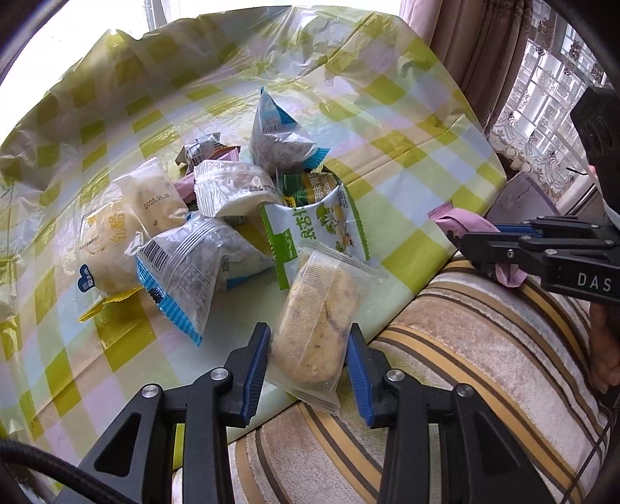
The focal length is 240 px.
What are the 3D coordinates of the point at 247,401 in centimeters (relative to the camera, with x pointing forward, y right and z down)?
(6.8, -1.9, 4.4)

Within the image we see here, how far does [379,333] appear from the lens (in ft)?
0.504

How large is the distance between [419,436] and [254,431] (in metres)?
0.114

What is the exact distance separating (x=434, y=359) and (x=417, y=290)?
0.231ft

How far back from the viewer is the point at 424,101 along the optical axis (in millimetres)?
279

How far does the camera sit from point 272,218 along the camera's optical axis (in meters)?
0.158

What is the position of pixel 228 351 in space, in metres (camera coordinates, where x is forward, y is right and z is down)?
(0.145, -0.051, 0.055)

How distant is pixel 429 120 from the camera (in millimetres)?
285

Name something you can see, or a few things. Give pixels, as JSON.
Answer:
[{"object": "clear-wrapped pastry", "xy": [314, 326]}]

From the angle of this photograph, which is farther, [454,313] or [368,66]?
[368,66]

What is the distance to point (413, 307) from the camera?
150mm

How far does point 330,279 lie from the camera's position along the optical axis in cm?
11.6

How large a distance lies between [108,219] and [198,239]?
0.096m

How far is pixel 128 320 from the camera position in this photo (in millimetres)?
148

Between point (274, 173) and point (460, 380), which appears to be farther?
point (274, 173)

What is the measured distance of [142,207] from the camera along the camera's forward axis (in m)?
0.146

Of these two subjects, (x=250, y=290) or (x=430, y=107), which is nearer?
(x=250, y=290)

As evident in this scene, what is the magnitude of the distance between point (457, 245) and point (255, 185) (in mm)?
148
